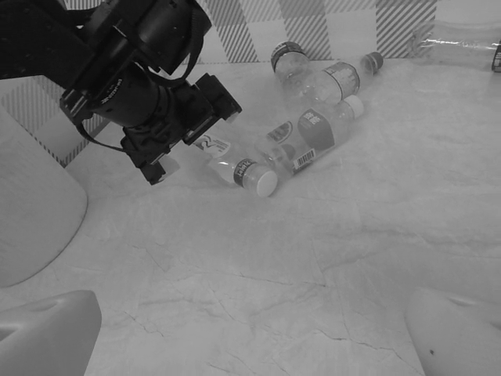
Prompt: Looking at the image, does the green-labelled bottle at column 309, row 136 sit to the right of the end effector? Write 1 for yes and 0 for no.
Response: 1

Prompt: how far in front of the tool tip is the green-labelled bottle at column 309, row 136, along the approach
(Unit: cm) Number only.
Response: 32.7

